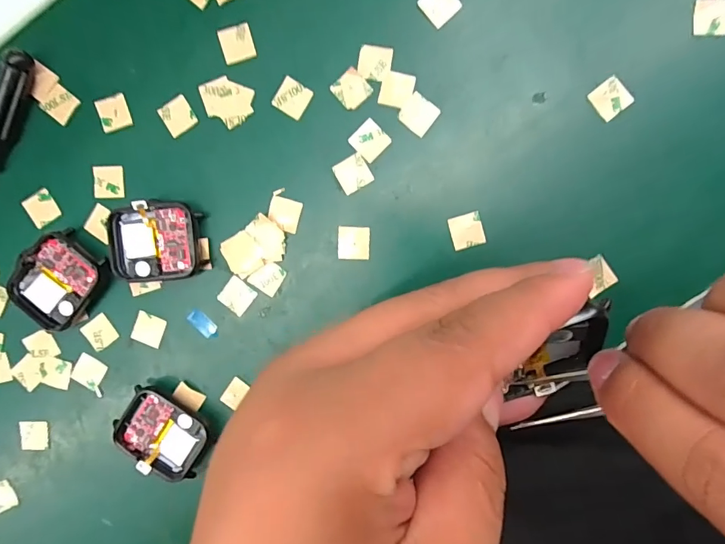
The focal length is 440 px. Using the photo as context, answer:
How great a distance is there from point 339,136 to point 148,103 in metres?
0.096

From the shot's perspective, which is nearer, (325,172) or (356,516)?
(356,516)

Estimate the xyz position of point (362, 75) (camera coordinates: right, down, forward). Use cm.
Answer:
(0.0, -9.4, 21.2)

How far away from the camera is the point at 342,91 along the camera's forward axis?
0.700ft

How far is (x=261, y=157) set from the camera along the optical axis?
0.219 metres

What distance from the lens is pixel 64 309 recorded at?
222 mm

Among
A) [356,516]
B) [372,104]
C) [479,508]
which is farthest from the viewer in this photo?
[372,104]

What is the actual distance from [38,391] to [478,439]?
23.4 centimetres

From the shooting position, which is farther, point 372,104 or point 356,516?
point 372,104

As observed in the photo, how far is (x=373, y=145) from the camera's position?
0.705 feet

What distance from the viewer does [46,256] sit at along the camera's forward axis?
8.64 inches

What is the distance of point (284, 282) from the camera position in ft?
0.730

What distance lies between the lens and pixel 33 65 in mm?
217

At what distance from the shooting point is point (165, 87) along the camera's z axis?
219mm

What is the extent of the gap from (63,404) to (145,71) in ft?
0.584

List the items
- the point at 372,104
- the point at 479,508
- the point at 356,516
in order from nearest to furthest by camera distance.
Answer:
the point at 356,516
the point at 479,508
the point at 372,104

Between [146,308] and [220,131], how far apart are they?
3.82 inches

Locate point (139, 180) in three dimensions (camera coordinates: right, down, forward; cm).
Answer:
(-11.2, -4.6, 22.4)

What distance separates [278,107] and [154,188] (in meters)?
0.075

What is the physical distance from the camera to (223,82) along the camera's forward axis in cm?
21.6

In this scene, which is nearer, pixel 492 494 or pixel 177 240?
pixel 492 494

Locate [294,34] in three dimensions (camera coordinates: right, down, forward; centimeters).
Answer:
(-3.2, -11.3, 21.2)

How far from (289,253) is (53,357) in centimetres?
13.7
